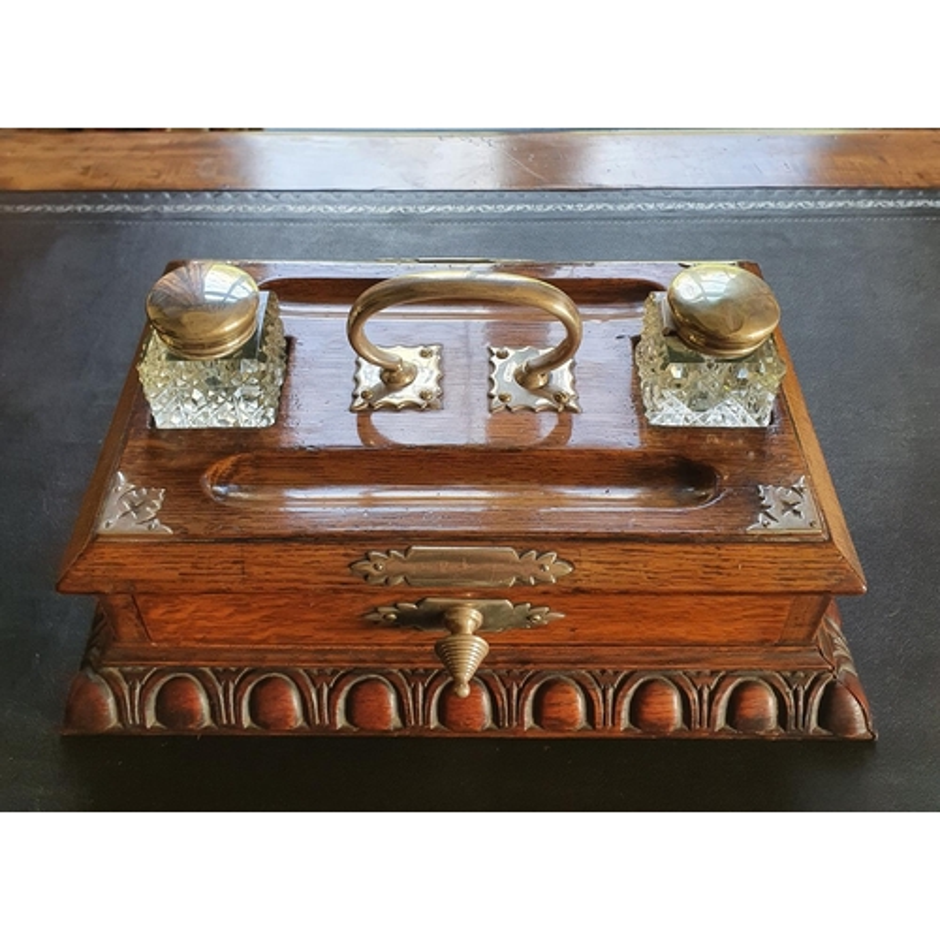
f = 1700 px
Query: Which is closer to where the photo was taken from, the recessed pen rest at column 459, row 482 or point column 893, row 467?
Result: Should be the recessed pen rest at column 459, row 482.
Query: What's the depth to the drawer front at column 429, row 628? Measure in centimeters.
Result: That's 68.8cm.
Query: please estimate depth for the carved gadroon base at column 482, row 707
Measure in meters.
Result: The depth is 0.709m.
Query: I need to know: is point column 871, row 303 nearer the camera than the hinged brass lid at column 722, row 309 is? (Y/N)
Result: N
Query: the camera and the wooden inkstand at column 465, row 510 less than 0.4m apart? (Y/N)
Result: N
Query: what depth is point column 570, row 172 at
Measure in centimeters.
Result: Estimated at 91.2cm.
